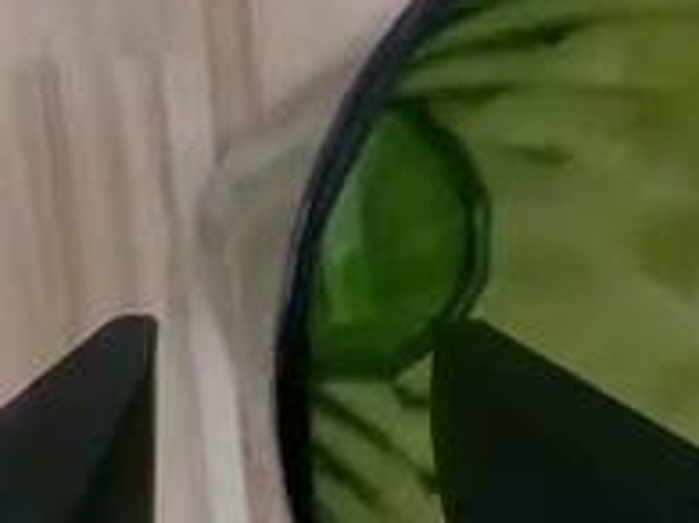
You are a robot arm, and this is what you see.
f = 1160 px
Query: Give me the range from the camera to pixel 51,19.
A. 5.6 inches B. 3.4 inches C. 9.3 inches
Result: C
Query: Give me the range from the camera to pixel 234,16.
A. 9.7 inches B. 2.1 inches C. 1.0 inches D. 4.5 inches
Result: A
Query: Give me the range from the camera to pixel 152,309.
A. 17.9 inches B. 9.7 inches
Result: B
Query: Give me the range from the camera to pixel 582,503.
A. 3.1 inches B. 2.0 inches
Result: A
